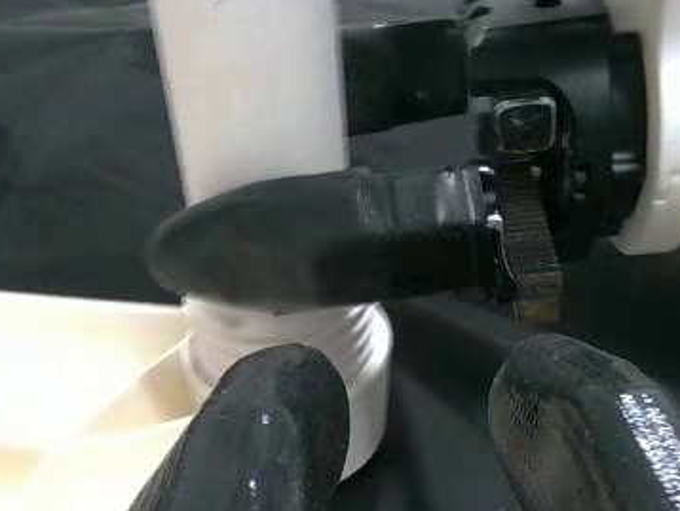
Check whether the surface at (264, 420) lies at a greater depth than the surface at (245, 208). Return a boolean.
False
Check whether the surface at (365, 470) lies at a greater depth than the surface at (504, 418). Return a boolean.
True
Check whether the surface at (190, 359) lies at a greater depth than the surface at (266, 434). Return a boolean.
True
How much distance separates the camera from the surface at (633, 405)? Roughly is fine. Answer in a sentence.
From the viewpoint of this photo, the surface at (633, 405) is 7 cm away.
